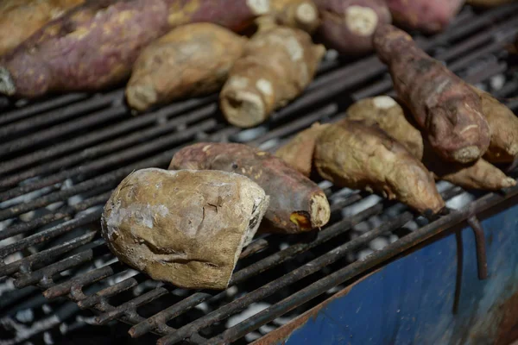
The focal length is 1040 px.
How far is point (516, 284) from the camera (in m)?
1.031
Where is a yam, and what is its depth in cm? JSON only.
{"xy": [184, 223], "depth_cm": 78.1}
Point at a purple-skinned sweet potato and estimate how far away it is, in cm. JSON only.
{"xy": [271, 177], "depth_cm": 86.0}
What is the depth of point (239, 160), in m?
0.877
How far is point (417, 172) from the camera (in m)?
0.884
